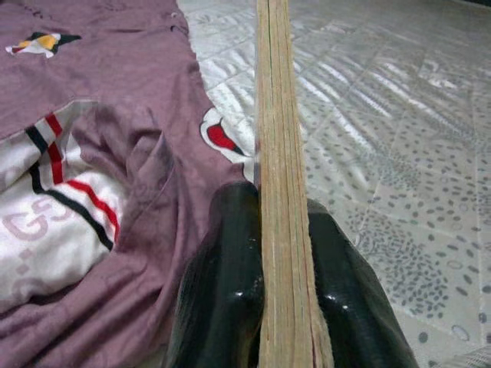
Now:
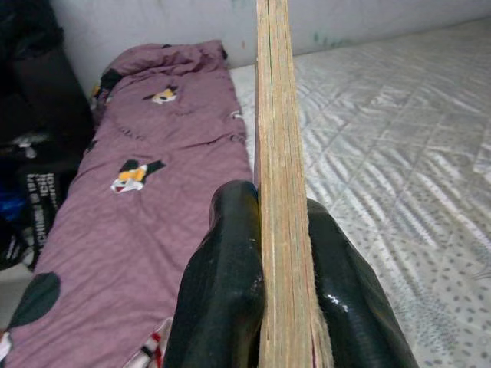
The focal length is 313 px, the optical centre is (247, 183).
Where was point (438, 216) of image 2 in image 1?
[391, 99]
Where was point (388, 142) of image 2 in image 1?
[339, 52]
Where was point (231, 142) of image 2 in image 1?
[171, 31]
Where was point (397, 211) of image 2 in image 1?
[352, 94]
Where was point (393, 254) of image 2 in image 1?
[351, 121]
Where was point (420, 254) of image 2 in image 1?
[378, 122]
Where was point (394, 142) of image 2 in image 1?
[345, 53]
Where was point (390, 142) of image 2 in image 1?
[340, 52]
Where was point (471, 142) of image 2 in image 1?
[415, 58]
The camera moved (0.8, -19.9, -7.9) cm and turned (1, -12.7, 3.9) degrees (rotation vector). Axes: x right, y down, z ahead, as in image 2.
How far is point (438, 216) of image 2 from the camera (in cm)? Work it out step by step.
Same point in image 1: (391, 99)
Lens distortion: small
Without the rotation = (391, 99) rotated by (-1, 12.7, -3.9) degrees = (478, 80)
Parallax in y = 80 - 216 = -136 px
Pixels from centre = 80 - 183 = -103 px
Depth = (focal length · move down - pixels from centre · move ahead) / parallax = (313 · (-19.9) - (-103) · (-7.9)) / (-136) = (-6228.7 - 813.7) / (-136) = -7042.4 / (-136) = 51.8 cm
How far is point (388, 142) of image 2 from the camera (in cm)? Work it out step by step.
Same point in image 1: (339, 52)
Lens distortion: small
Without the rotation = (339, 52) rotated by (-1, 12.7, -3.9) degrees = (410, 38)
Parallax in y = 38 - 142 = -104 px
Pixels from centre = 38 - 183 = -145 px
Depth = (focal length · move down - pixels from centre · move ahead) / parallax = (313 · (-19.9) - (-145) · (-7.9)) / (-104) = (-6228.7 - 1145.5) / (-104) = -7374.2 / (-104) = 70.9 cm
